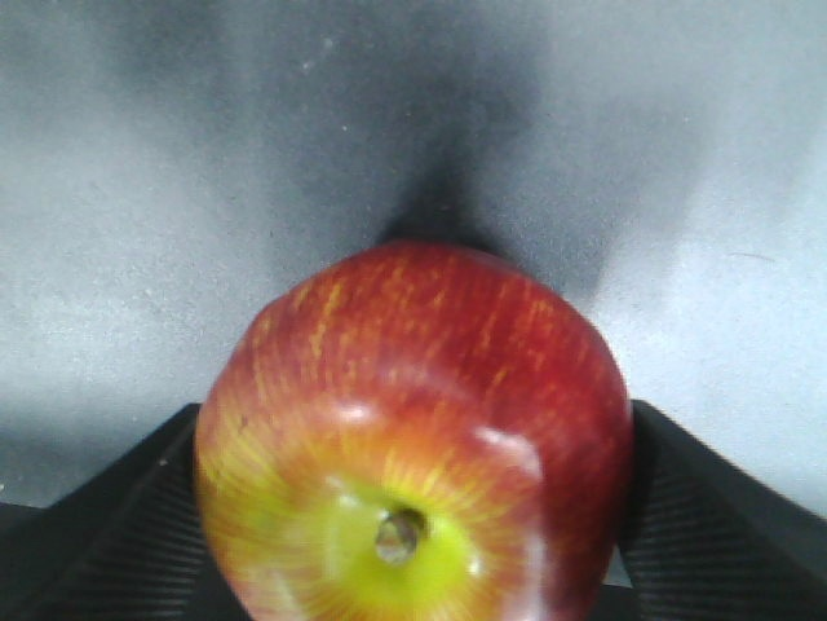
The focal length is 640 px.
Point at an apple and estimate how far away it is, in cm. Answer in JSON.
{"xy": [415, 426], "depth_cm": 8.0}
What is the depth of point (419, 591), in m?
0.086
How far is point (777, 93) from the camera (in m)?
0.122
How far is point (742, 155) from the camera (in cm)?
12.8
